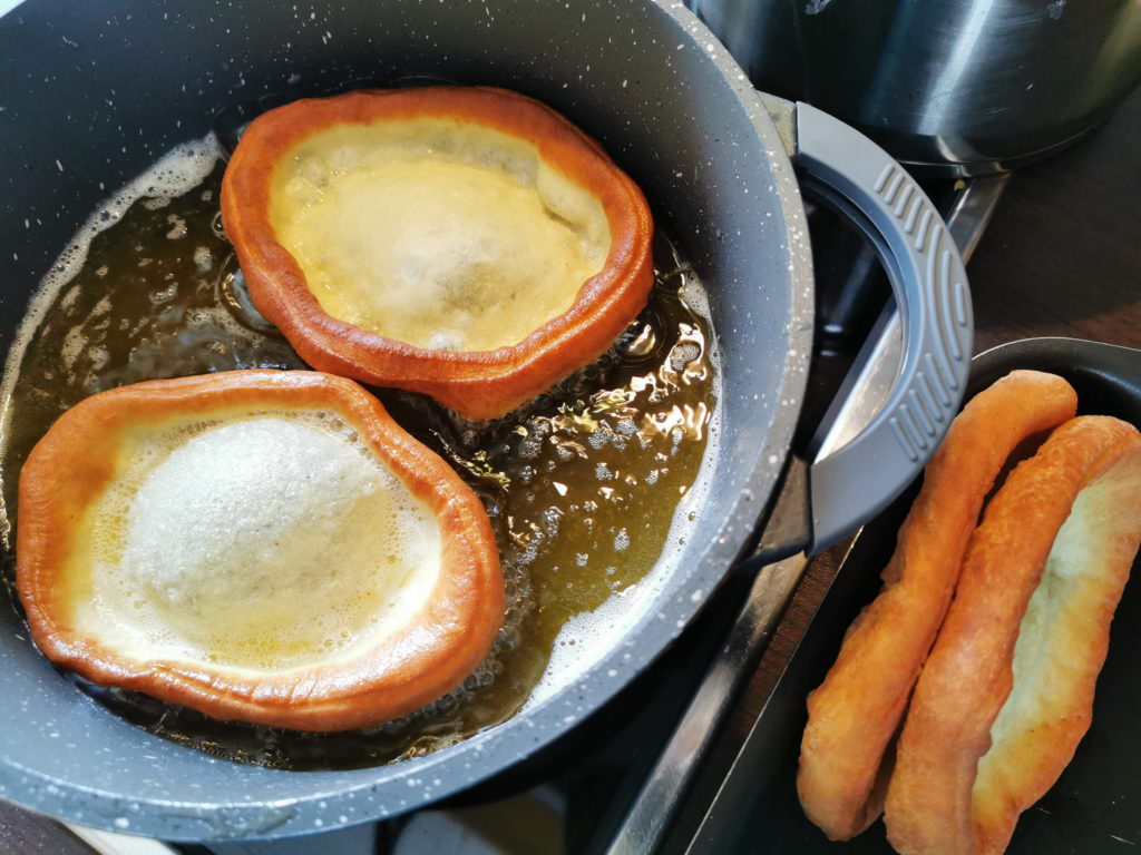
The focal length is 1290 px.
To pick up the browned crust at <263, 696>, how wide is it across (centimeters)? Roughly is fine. In reality, the browned crust at <263, 696> is 10 cm wide.
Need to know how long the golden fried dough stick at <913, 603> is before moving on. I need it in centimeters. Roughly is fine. From one end to the other, the golden fried dough stick at <913, 603> is roughly 13 cm.
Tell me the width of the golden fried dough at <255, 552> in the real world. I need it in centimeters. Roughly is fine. The golden fried dough at <255, 552> measures 10 cm across.
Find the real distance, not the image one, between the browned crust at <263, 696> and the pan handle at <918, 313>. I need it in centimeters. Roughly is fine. Straight-line distance, the browned crust at <263, 696> to the pan handle at <918, 313>: 19 cm.
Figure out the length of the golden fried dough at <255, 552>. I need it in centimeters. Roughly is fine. The longest measurement of the golden fried dough at <255, 552> is around 14 cm.
